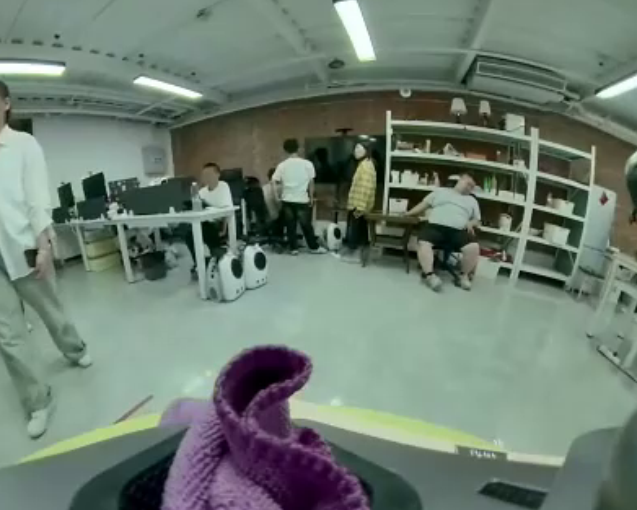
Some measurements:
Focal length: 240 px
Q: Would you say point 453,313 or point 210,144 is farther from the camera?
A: point 210,144
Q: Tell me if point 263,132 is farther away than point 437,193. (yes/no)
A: yes
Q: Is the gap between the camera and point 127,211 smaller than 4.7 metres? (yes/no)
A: yes
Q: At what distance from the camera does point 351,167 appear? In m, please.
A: 3.79 metres
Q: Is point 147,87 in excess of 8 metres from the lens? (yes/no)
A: no
